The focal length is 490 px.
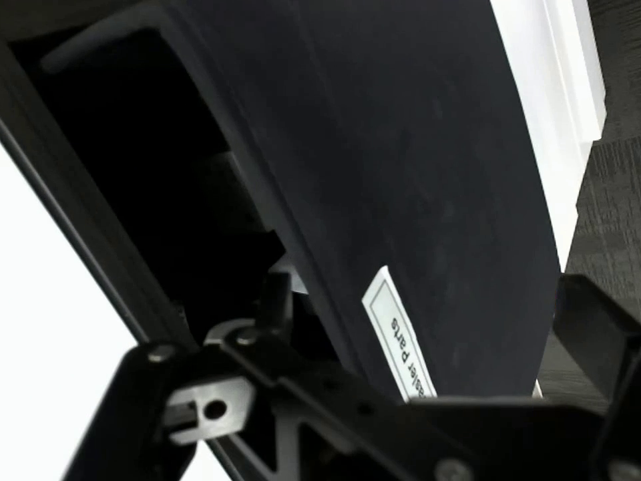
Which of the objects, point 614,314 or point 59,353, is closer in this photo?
point 614,314

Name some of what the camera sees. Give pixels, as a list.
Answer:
- white label [399,331]

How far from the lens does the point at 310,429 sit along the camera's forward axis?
92 millimetres

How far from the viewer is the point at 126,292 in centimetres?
17.8

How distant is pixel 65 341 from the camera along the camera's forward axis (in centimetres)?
16.7

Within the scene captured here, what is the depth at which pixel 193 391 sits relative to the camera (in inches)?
4.25

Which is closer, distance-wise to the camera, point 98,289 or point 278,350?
point 278,350

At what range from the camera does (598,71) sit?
1.058 meters

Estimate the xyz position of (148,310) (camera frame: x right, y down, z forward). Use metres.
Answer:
(-0.064, 0.026, 0.184)

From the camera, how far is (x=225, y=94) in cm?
15.3

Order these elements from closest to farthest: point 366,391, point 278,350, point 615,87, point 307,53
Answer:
1. point 366,391
2. point 278,350
3. point 307,53
4. point 615,87

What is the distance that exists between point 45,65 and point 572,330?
19.7cm

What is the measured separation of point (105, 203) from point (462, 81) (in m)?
0.254

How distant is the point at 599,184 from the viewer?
52.23 inches

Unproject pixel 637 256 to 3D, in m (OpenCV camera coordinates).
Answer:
(0.905, 0.045, 1.372)

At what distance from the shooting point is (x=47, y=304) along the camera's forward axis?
0.540 ft

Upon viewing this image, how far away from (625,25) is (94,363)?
4.419 ft

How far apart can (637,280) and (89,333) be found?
5.247 feet
